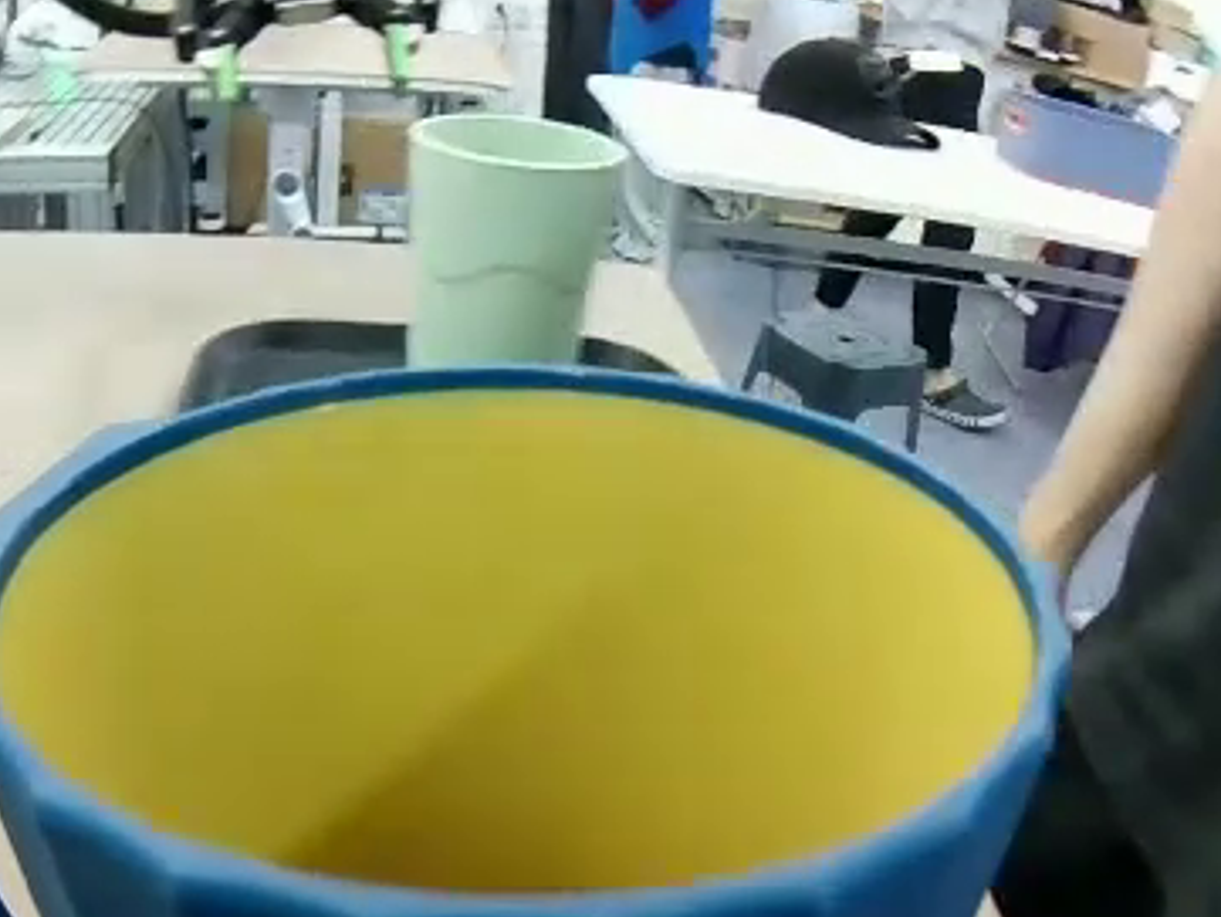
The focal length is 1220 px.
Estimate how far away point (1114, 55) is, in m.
3.630
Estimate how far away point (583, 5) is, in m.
3.866
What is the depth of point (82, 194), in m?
1.594
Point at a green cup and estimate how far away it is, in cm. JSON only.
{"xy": [512, 191], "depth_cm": 45.4}
